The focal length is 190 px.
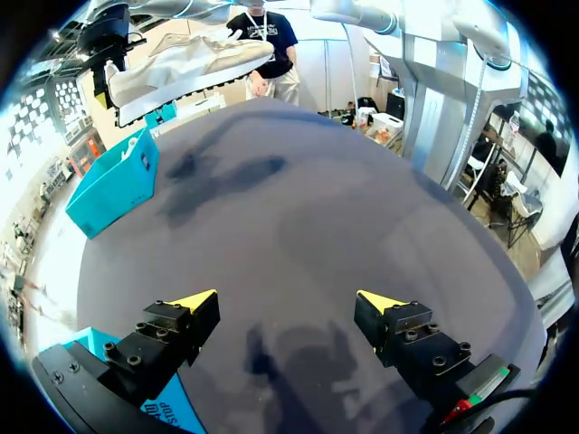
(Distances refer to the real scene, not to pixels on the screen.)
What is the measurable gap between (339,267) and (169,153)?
28.08 inches

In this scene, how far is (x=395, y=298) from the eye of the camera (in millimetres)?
223

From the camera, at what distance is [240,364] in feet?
0.61

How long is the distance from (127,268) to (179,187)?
0.25m

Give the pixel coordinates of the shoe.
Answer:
(181,68)

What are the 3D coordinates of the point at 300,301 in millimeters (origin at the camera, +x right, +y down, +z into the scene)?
(17, 107, 241)

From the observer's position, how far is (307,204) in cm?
35.4

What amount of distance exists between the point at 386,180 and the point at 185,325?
1.427 feet

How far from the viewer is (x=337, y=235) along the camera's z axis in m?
0.30

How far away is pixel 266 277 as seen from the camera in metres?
0.27

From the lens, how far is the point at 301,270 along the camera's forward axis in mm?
270

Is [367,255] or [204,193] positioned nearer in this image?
[367,255]

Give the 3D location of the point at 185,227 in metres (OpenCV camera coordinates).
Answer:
(-0.207, 0.012, 0.346)

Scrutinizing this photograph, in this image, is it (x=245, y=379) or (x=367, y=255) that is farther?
(x=367, y=255)

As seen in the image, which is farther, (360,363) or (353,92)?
(353,92)

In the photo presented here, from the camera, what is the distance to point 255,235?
31.9 centimetres

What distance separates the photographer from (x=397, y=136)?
1805 millimetres

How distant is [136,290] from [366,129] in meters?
2.71
